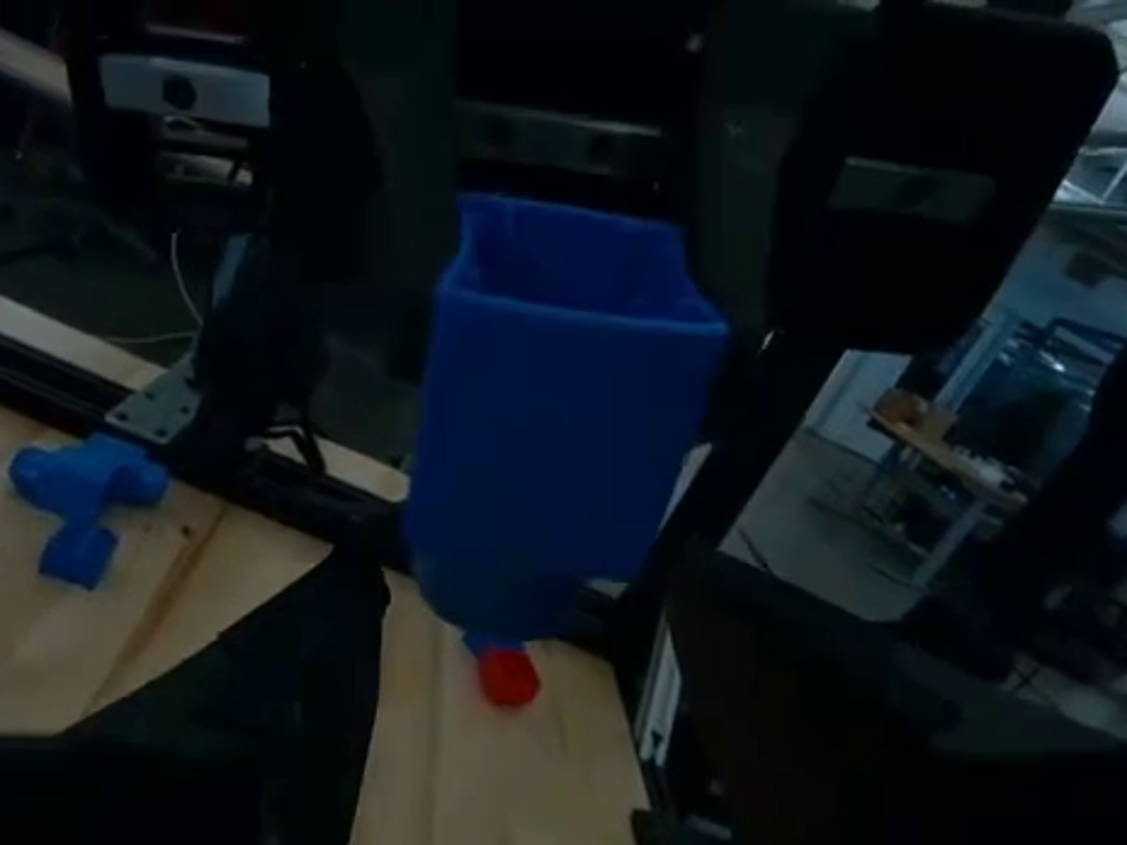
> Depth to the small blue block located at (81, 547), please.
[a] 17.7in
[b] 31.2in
a
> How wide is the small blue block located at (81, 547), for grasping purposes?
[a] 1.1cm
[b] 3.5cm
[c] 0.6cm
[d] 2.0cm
b
